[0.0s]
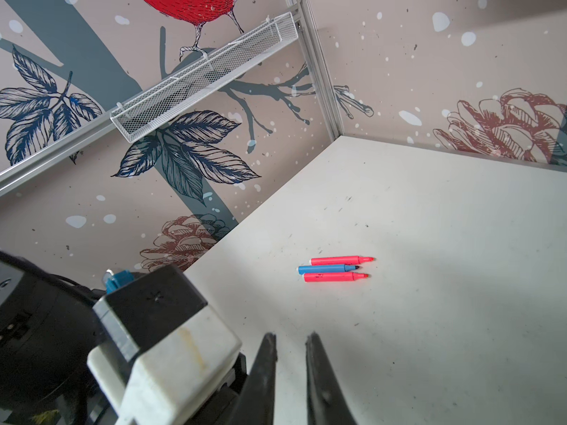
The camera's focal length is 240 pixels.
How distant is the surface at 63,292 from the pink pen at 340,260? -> 387 mm
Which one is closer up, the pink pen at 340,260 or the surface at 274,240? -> the pink pen at 340,260
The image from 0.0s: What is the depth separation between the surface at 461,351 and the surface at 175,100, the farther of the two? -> 242 mm
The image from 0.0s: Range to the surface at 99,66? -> 497 mm
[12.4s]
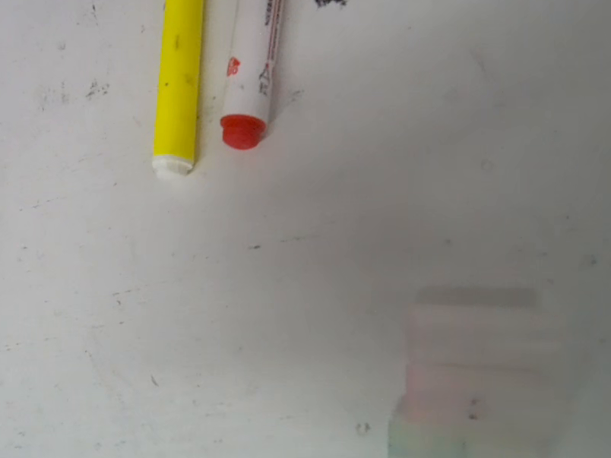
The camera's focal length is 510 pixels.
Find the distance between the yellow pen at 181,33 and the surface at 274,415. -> 131 mm
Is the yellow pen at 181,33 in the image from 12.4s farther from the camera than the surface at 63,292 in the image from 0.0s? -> yes
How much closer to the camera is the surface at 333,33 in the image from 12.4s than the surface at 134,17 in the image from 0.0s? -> 308 mm
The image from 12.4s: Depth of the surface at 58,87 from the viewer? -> 208 mm
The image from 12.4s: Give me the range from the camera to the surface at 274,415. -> 169 mm
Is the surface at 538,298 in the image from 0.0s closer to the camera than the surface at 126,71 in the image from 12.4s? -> no
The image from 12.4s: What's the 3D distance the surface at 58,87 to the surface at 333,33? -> 116 mm
